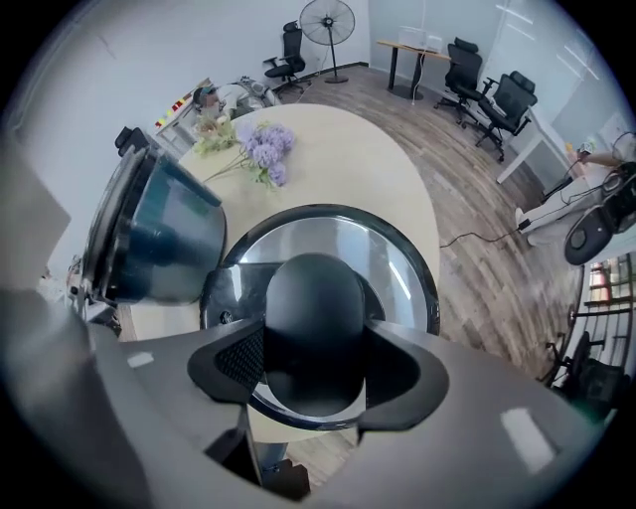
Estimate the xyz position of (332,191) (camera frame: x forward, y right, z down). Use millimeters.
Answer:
(272, 29, -110)

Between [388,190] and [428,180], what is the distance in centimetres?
124.6

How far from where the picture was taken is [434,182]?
1.04 m

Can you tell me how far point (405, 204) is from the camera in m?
0.24

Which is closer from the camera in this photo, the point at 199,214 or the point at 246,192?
the point at 199,214

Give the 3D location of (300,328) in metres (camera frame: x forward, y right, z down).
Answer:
(0.078, -0.009, 0.044)

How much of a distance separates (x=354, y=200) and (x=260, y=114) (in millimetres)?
511

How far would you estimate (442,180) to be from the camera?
1028 millimetres

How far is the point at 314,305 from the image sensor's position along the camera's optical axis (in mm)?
80

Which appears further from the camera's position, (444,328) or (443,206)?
(443,206)

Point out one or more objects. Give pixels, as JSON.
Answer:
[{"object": "lid", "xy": [393, 243]}]

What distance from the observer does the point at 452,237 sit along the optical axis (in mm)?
912

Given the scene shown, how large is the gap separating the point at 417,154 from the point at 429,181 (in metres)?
0.33

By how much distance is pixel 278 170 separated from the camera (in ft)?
0.86

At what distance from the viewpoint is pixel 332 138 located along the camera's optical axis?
0.31 meters

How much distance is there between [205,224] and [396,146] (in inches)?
16.61

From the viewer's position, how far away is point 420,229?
0.22 metres

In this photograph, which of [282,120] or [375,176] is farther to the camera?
[282,120]
